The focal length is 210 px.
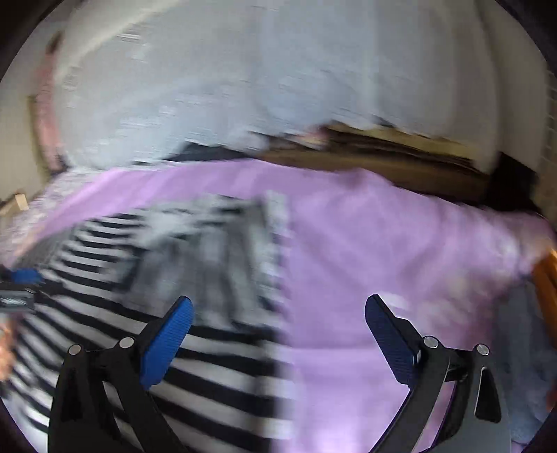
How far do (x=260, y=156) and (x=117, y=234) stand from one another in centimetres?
42.1

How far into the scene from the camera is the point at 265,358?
0.470 ft

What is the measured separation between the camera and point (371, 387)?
0.12m

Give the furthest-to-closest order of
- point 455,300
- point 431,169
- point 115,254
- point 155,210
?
point 431,169
point 155,210
point 115,254
point 455,300

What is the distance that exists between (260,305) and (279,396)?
0.264 feet

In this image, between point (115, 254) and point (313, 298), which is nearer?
point (313, 298)

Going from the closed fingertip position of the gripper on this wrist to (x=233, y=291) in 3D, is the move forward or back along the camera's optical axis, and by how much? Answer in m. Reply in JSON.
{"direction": "forward", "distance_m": 0.064}

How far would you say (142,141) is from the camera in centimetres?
58.9

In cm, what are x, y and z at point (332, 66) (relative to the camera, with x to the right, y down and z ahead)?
(12.4, -40.2, 37.8)

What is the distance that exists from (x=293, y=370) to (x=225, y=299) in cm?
8.7

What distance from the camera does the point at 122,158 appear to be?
624mm

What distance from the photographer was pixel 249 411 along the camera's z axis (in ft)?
0.36

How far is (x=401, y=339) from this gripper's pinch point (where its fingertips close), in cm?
7.7

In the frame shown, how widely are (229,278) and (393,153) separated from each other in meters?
0.52

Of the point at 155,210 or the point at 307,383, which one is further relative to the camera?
the point at 155,210

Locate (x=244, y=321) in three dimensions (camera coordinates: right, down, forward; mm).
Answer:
(-29, 70, 166)

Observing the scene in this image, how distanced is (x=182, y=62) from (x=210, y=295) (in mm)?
676

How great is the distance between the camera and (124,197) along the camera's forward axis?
1.259ft

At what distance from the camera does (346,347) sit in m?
0.15

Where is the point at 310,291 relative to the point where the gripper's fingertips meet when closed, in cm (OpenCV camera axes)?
(2.8, 1.6, 7.1)

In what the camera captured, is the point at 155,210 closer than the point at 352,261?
No

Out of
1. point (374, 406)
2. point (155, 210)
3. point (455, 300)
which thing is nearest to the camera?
point (374, 406)

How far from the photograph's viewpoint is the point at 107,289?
0.616 feet

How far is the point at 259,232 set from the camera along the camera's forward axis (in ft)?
0.87

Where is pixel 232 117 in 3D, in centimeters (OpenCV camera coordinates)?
(-13.5, -33.3, 52.9)

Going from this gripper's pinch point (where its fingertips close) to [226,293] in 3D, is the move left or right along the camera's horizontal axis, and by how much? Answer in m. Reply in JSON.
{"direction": "left", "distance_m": 0.050}

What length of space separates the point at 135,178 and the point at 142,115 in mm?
297
